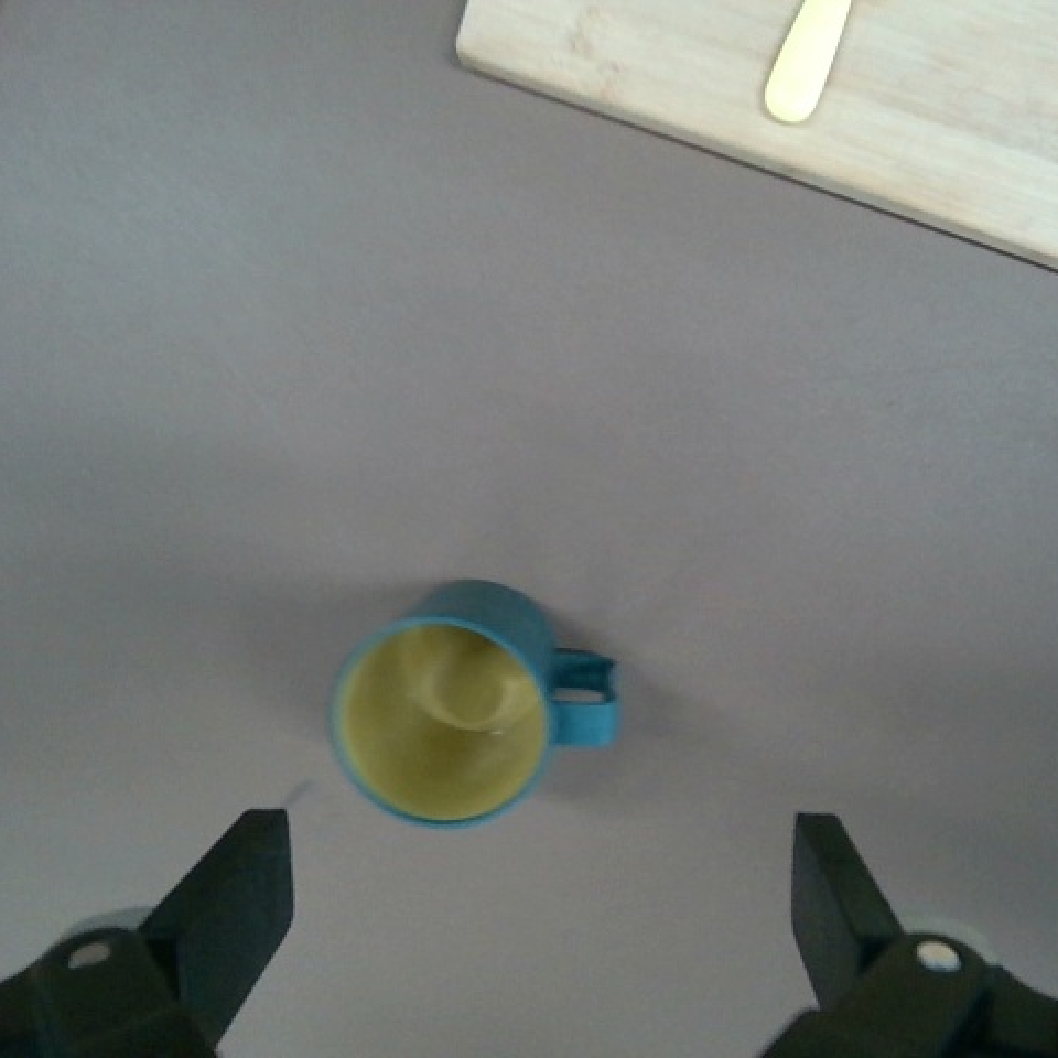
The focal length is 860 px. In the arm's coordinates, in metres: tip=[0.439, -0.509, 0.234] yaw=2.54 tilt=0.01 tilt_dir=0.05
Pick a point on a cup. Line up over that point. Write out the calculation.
Cup: pixel (446, 715)
Where the gripper would land: (578, 620)
Gap right in the image: about -0.061 m
Gap up in the image: about -0.040 m
Image right, in the arm's axes = (cos(yaw), sin(yaw)) = (cos(2.54), sin(2.54)) = (-0.824, 0.566)
Image up, in the arm's axes = (-sin(yaw), cos(yaw)) = (-0.566, -0.824)
Move = gap right * image right + gap up * image up = -0.061 * (-0.824, 0.566) + (-0.040) * (-0.566, -0.824) = (0.073, -0.002) m
Target = tip + move = (0.439, -0.509) + (0.073, -0.002) = (0.512, -0.511) m
Length of the move = sqrt(0.073^2 + (-0.002)^2) = 0.073 m
Lined up already (within 0.02 m)? 0.073 >= 0.02, so no
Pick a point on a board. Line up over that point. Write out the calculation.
Board: pixel (984, 135)
Where the gripper would land: (578, 620)
Gap right in the image: about 0.180 m
Gap up in the image: about 0.211 m
Image right, in the arm's axes = (cos(yaw), sin(yaw)) = (cos(2.54), sin(2.54)) = (-0.824, 0.566)
Image up, in the arm's axes = (-sin(yaw), cos(yaw)) = (-0.566, -0.824)
Move = gap right * image right + gap up * image up = 0.180 * (-0.824, 0.566) + 0.211 * (-0.566, -0.824) = (-0.268, -0.072) m
Target = tip + move = (0.439, -0.509) + (-0.268, -0.072) = (0.171, -0.581) m
Length of the move = sqrt((-0.268)^2 + (-0.072)^2) = 0.278 m
Lined up already (within 0.02 m)? 0.278 >= 0.02, so no
